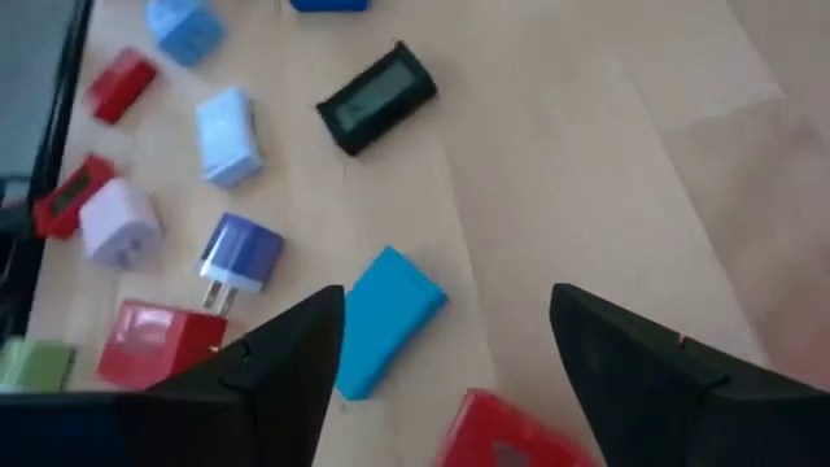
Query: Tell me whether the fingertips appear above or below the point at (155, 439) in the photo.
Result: above
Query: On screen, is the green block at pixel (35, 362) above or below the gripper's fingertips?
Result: below
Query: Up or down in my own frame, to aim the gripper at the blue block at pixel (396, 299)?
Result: down
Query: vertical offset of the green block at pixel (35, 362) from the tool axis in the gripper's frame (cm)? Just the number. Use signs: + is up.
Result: -10.8
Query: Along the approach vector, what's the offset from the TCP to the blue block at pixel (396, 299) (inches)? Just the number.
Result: 2.7
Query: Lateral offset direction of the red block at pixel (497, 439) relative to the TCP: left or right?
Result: right
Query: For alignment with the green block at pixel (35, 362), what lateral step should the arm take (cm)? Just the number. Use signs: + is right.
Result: -24.0
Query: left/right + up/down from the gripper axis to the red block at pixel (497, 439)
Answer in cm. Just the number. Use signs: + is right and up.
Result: 1.8, -6.2
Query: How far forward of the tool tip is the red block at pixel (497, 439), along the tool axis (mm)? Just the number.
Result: 15
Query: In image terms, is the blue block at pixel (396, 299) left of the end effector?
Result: yes
